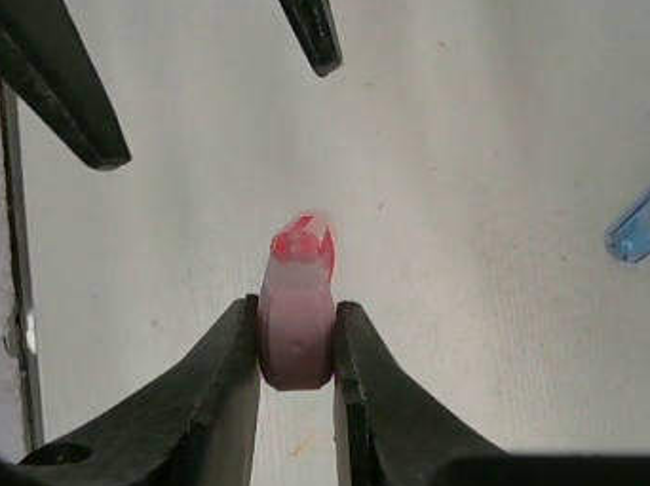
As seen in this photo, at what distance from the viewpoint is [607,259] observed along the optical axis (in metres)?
0.387

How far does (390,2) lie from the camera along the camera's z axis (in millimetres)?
408

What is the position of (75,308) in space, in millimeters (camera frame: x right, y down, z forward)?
(-140, 37, 417)

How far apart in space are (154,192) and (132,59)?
0.256 ft

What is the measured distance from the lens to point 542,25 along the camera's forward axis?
39.8cm

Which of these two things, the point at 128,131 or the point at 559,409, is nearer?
the point at 559,409

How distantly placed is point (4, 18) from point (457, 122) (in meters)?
0.297

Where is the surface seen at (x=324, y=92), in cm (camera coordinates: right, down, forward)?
(0.0, -8.3, 40.9)

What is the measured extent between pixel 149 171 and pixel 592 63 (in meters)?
0.248

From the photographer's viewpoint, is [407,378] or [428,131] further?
[428,131]

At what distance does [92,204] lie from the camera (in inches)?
16.54

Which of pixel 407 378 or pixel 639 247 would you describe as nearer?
pixel 407 378

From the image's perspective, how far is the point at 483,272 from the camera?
1.292 feet

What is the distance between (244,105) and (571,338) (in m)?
0.216

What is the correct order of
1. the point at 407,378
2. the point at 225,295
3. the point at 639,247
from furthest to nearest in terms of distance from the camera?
the point at 225,295 → the point at 639,247 → the point at 407,378

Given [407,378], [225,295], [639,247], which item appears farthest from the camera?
[225,295]

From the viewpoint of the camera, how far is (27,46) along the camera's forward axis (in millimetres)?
138

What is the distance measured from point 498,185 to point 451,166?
0.027m

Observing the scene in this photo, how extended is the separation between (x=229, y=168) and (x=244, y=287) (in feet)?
0.219

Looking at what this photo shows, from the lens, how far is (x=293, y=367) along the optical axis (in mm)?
131

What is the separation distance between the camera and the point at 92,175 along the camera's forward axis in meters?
0.421

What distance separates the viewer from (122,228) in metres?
0.417

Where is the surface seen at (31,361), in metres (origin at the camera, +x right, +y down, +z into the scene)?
(-0.164, 0.066, 0.418)
